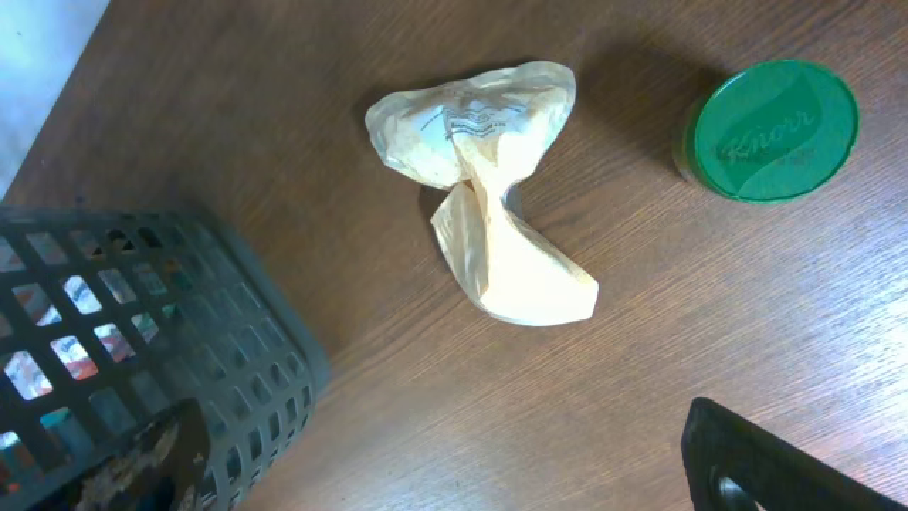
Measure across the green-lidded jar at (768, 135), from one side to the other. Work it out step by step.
Physical size ~ 6.4 cm
Edges: (730, 80), (808, 192)
Size in pixels = sqrt((808 - 730)**2 + (192 - 80)**2) = 136 px
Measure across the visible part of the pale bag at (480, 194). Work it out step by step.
Physical size ~ 15.8 cm
Edges: (468, 79), (494, 315)
Size in pixels = sqrt((494 - 468)**2 + (315 - 79)**2) = 237 px
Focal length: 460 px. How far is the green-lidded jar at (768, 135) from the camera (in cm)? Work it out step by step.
Distance = focal length * physical size / size in pixels = 460 * 6.4 / 136 = 21.6 cm
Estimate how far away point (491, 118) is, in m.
0.28
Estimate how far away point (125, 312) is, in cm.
28.7
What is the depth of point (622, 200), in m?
0.32
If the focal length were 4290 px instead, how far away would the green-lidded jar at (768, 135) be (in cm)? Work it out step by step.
Distance = focal length * physical size / size in pixels = 4290 * 6.4 / 136 = 201.9 cm
